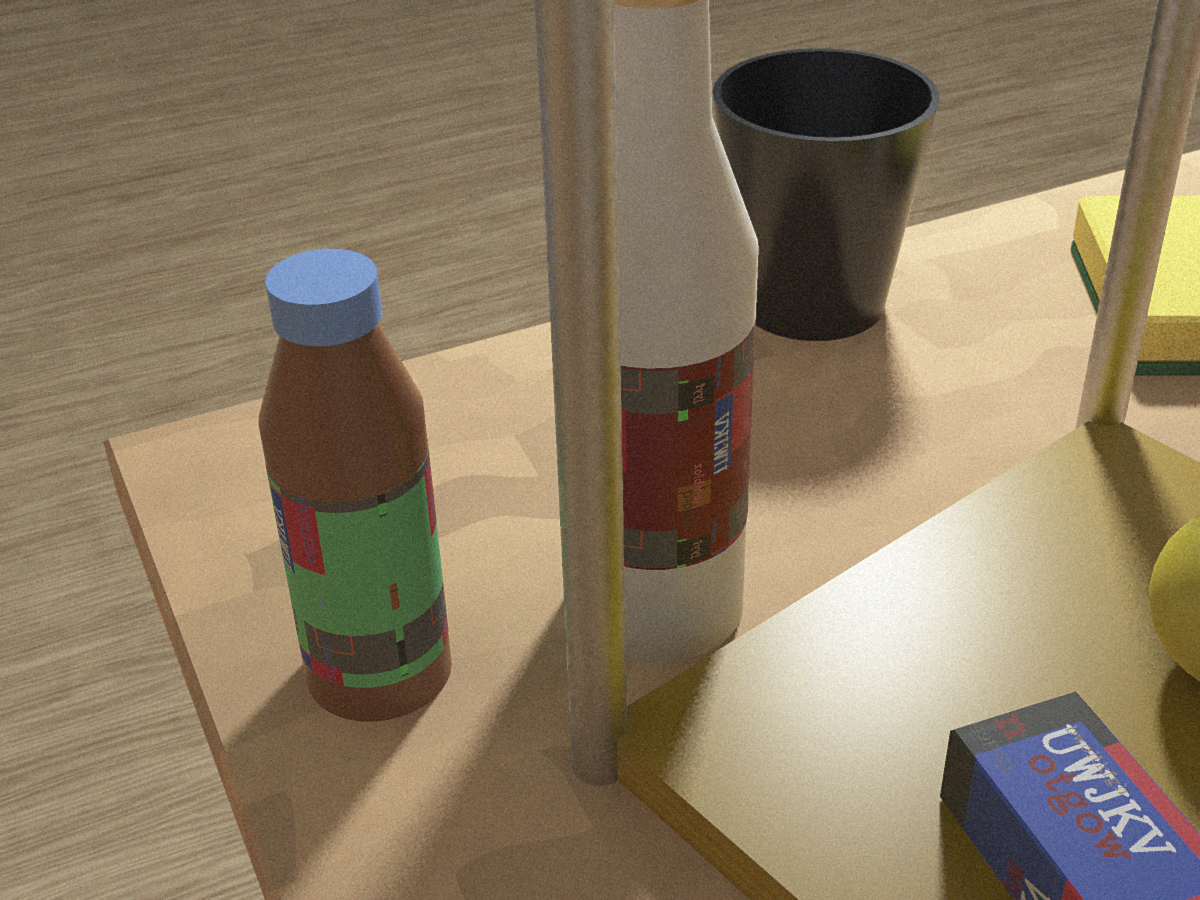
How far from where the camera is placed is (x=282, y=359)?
432 millimetres

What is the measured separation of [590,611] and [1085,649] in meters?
0.17

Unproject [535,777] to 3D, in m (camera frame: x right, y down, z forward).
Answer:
(-0.019, 0.099, 0.474)

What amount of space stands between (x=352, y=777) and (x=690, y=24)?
0.792 ft

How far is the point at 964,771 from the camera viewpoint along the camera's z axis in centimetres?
42.3

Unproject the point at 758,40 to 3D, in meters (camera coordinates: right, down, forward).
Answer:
(0.255, -0.659, 2.530)

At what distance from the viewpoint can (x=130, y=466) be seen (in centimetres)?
60.6

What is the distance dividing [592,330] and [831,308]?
29.7cm

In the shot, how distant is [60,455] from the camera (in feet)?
5.45

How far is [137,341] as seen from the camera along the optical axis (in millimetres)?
1839

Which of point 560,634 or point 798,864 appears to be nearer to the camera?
point 798,864

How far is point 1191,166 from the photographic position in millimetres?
789

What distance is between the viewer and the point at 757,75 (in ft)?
2.18

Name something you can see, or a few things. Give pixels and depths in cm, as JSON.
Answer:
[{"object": "cup", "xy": [825, 185], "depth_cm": 61.1}]

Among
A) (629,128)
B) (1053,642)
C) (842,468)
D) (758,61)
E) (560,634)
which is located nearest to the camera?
(629,128)

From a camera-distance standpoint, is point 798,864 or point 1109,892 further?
point 798,864

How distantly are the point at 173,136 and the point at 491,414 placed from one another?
1.81m

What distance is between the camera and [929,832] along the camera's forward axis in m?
0.43
